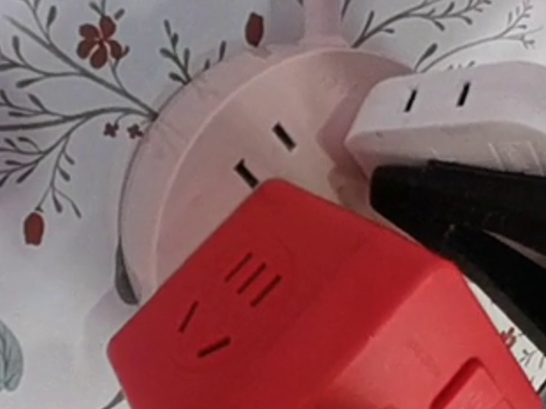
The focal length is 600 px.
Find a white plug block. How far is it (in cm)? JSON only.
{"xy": [504, 118], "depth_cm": 10.4}
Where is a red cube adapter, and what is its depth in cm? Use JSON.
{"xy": [309, 343], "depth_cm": 9.2}
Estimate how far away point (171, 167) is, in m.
0.133
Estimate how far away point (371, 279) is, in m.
0.094
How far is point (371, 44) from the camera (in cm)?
19.6
